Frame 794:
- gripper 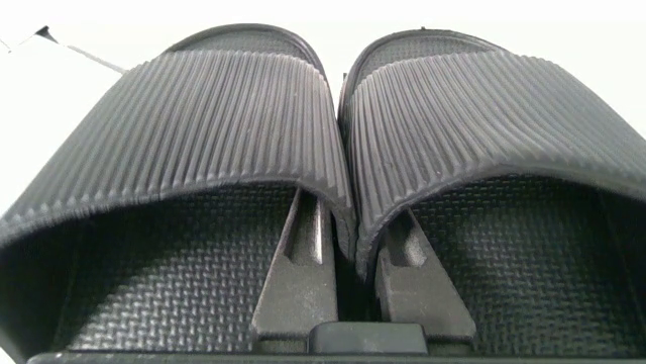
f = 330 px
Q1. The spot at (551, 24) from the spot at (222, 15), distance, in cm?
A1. 37.7 cm

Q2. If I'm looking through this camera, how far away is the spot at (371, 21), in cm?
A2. 37.6 cm

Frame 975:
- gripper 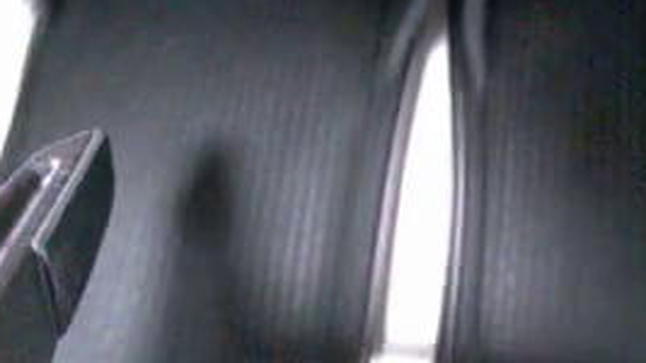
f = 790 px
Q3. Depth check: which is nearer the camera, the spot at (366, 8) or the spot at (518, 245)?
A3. The spot at (518, 245)

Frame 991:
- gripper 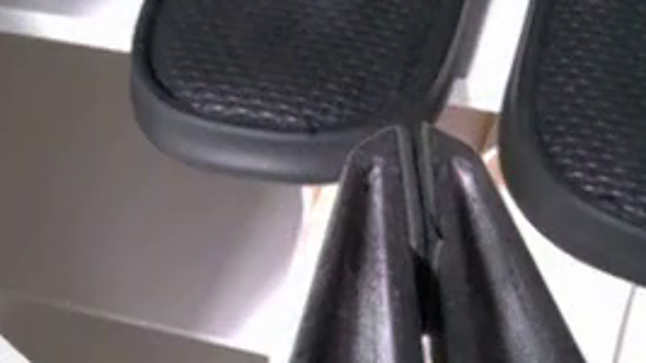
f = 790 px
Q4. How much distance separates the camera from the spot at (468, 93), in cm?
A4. 19.9 cm

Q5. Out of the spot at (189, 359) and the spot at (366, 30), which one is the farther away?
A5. The spot at (189, 359)

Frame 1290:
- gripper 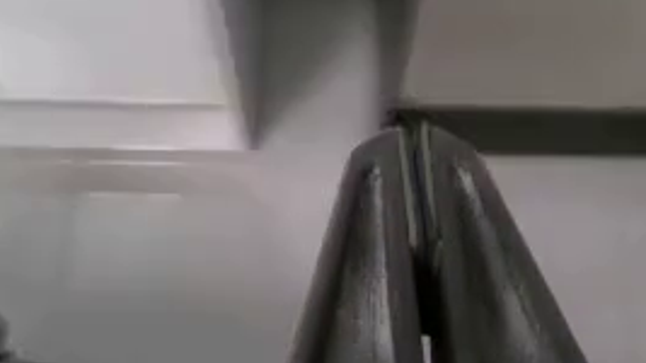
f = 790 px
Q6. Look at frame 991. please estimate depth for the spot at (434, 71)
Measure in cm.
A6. 18.3 cm

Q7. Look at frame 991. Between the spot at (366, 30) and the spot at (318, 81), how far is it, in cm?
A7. 1.8 cm

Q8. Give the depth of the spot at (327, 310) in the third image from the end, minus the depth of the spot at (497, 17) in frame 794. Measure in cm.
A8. -20.6 cm

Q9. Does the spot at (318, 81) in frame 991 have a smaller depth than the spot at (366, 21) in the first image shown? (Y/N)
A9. Y

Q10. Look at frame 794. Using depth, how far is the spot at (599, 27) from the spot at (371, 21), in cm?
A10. 23.4 cm

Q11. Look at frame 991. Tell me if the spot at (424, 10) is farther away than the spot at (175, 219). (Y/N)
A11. N

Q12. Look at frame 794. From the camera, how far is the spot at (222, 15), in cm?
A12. 41.6 cm

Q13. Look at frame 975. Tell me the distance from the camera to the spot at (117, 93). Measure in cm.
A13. 17.4 cm

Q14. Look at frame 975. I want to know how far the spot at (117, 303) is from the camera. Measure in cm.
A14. 15.1 cm

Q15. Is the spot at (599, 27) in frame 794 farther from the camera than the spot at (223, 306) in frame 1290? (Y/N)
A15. N

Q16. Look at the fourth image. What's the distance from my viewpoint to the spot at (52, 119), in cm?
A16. 109.5 cm

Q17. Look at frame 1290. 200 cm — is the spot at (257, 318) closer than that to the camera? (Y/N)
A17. Y

